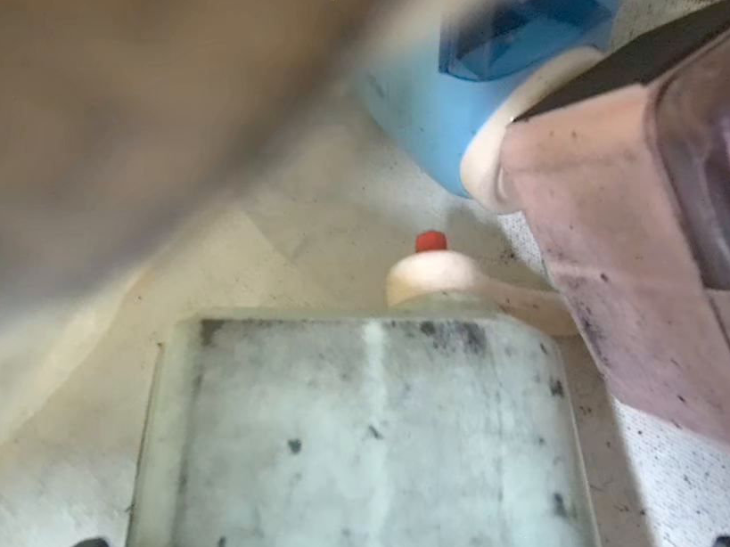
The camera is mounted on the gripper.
Question: What's the spatial distance between the spot at <568, 541> and the spot at <512, 364>, in mm? No need to be exact. Leave out the unit.
Answer: 30

Question: Compare the depth of the spot at <512, 374> and the spot at <627, 169>. Which is farther?
Answer: spot at <512, 374>

Question: Tell me how far into the scene the spot at <645, 167> sits, measured from the camera. (Unit: mm) No need to be exact. Leave out the unit.
Answer: 83

Question: Depth check: which is nearer the camera, the spot at <185, 511> or the spot at <678, 94>?
Answer: spot at <678, 94>

Question: What depth would a depth sensor at the camera report for the spot at <512, 364>, in mm? No need to be exact. Leave out the unit.
Answer: 116

Question: Are the camera and the spot at <568, 541> separated by more than 200 millimeters? Write 1 for yes and 0 for no.
Answer: 0

